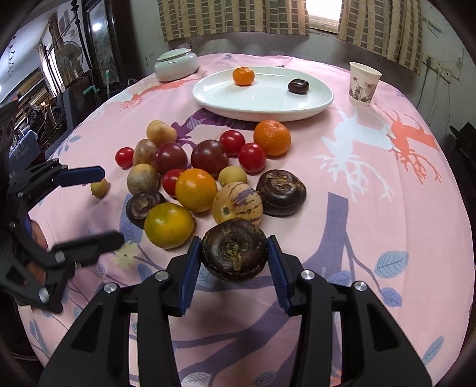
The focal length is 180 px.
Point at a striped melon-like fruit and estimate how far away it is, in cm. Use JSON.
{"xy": [236, 207], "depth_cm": 13.2}
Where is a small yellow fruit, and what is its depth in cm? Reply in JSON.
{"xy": [100, 187], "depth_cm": 19.0}
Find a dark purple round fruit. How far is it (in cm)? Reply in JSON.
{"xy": [233, 250], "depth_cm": 10.4}
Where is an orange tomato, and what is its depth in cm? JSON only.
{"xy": [196, 189], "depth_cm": 14.7}
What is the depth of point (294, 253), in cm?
14.0
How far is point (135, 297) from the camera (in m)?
0.07
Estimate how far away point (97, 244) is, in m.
0.09
